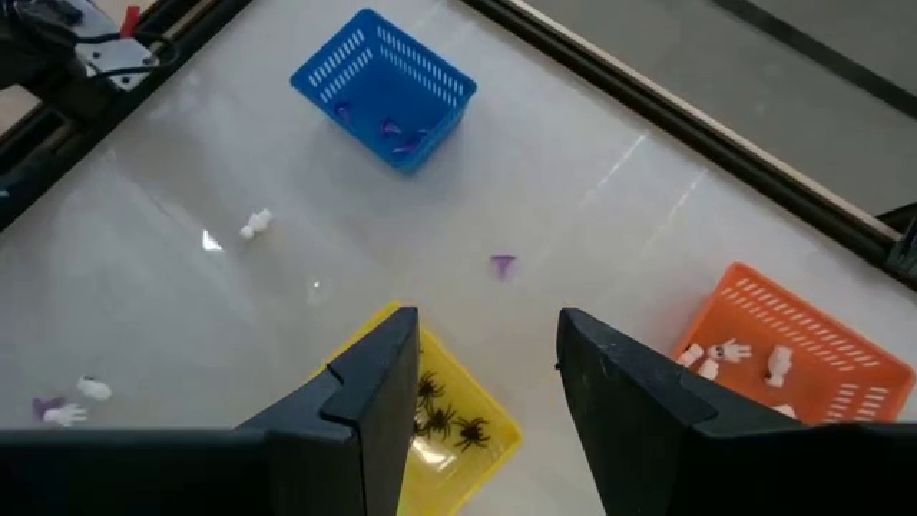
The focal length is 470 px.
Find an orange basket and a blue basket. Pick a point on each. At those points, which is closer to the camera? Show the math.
Orange basket: at (848, 384), depth ≈ 38.7 cm
Blue basket: at (387, 88), depth ≈ 50.4 cm
Compare the depths: 38.7 < 50.4
Closer: orange basket
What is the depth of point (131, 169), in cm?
50.2
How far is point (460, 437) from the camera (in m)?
0.403
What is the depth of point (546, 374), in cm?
41.8
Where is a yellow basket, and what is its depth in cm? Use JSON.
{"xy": [447, 473], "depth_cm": 39.5}
